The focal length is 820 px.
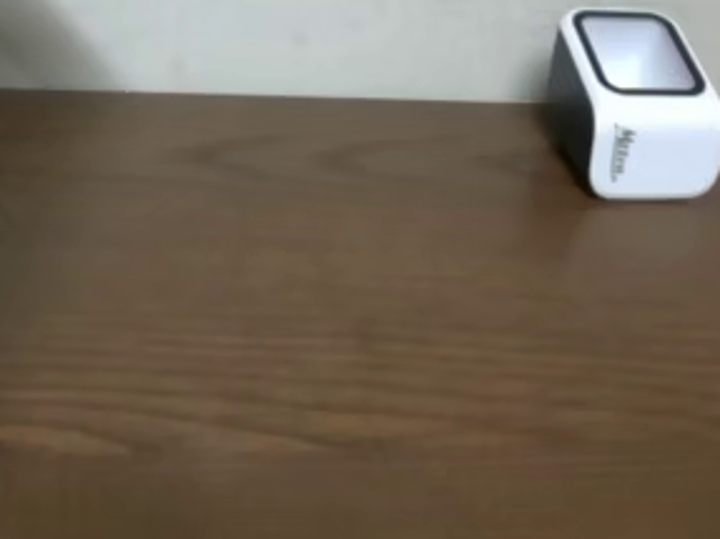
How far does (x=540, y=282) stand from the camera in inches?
17.06

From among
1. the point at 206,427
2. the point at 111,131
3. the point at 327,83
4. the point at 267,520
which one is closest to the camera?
the point at 267,520

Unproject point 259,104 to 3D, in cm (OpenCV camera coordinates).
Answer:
(-7.4, -12.2, 59.4)

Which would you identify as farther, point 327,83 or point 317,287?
point 327,83

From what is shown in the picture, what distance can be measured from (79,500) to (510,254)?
10.08 inches

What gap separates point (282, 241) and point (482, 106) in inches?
9.52

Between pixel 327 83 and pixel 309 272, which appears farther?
pixel 327 83

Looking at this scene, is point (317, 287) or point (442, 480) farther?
point (317, 287)

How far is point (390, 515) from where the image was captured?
11.99 inches

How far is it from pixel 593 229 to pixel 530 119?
153mm

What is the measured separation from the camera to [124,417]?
335 millimetres

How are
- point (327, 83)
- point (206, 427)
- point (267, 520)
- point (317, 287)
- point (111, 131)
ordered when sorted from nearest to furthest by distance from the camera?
point (267, 520) < point (206, 427) < point (317, 287) < point (111, 131) < point (327, 83)

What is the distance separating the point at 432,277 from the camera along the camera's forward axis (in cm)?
43.1

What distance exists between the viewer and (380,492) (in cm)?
31.3

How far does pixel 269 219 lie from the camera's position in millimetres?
465

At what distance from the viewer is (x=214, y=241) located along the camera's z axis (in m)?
0.445

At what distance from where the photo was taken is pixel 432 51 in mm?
597

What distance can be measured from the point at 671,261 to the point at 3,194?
15.08 inches

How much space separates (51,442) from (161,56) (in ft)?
1.133

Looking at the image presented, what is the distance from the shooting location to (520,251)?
45.5cm

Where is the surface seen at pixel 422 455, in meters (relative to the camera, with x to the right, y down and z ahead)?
(0.025, 0.074, 0.329)

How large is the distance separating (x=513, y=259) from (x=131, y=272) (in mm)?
203

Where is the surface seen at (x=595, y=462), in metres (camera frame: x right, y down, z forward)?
(0.095, 0.078, 0.333)
